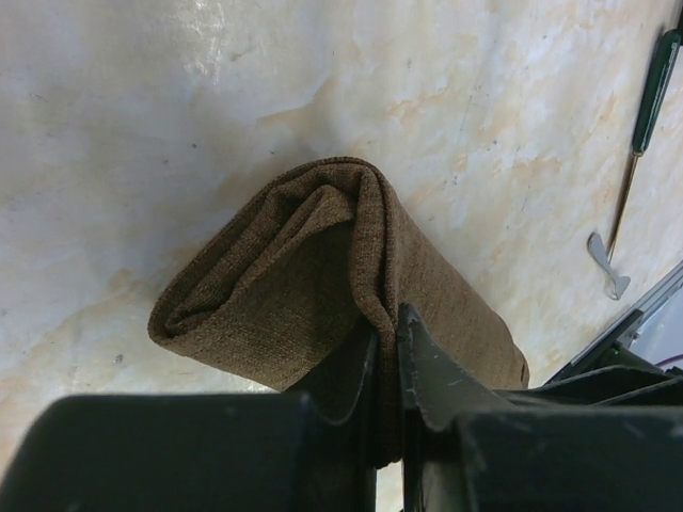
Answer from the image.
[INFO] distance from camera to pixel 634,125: 297 mm
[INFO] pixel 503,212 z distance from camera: 238 mm
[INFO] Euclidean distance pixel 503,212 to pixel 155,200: 176 mm
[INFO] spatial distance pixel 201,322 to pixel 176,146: 48 mm
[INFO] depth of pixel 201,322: 132 mm
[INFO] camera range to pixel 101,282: 126 mm
